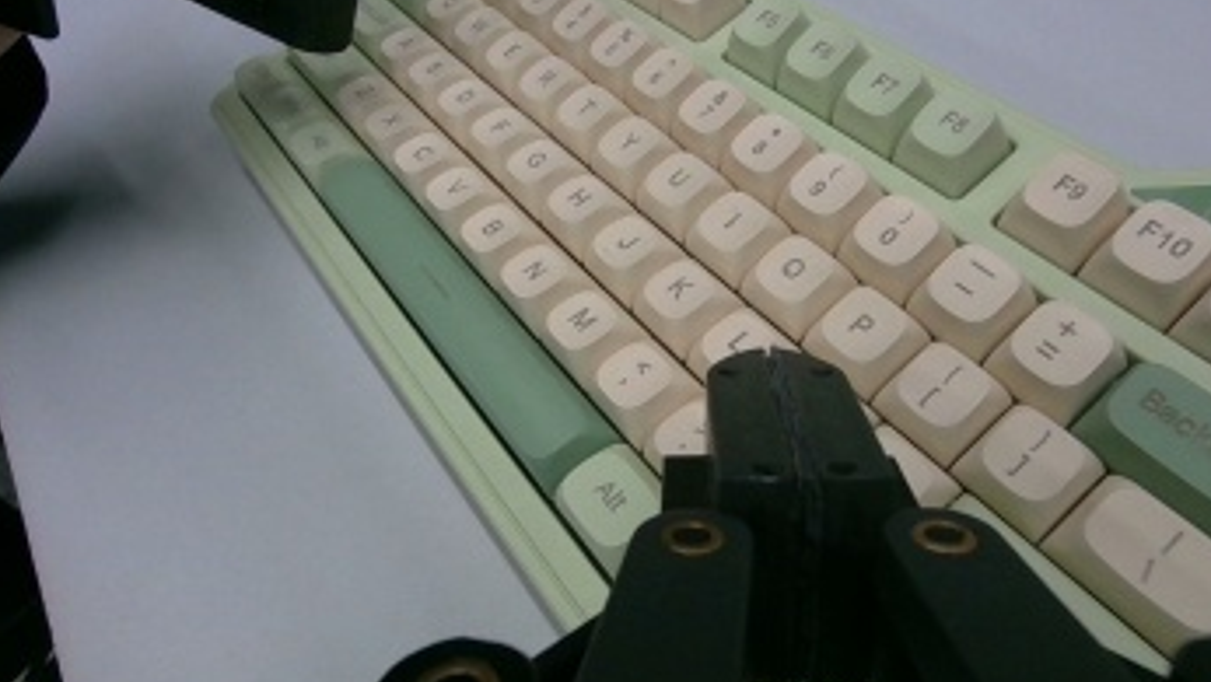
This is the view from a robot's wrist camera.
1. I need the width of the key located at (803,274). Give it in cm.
1.7 cm
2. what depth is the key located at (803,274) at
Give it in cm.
15.2 cm
